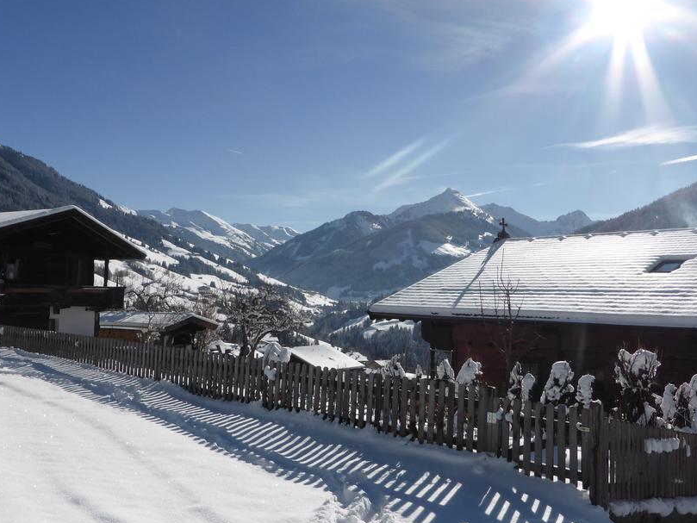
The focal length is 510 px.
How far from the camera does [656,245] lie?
18.8 metres

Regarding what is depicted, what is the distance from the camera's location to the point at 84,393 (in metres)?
12.5

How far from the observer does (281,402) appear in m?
11.9

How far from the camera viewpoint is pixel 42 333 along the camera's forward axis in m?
20.1

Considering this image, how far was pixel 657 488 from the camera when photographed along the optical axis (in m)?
7.90

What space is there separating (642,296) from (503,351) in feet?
14.8

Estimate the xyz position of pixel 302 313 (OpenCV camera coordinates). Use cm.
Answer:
(-535, 615, 6053)

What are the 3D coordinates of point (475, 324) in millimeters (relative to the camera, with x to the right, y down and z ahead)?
(4375, 2182, 17550)

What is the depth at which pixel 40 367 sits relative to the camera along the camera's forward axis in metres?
16.4

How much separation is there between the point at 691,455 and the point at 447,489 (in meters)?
4.61

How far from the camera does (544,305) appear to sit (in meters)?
15.9

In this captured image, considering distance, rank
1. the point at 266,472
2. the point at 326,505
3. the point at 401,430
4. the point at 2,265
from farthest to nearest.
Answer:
the point at 2,265 > the point at 401,430 > the point at 266,472 > the point at 326,505

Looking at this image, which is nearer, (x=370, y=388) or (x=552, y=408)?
(x=552, y=408)

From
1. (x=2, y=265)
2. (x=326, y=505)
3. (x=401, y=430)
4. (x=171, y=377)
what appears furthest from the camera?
(x=2, y=265)

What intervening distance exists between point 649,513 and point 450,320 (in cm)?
1012

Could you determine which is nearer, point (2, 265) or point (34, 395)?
point (34, 395)

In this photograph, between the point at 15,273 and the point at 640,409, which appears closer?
the point at 640,409

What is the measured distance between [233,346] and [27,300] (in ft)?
132

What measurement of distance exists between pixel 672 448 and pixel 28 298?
2965 centimetres

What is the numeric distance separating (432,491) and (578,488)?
2255mm

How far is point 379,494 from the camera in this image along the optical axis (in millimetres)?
7007

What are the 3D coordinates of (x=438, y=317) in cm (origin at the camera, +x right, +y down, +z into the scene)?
(305, 191, 1731)

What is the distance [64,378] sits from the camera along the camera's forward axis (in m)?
14.6
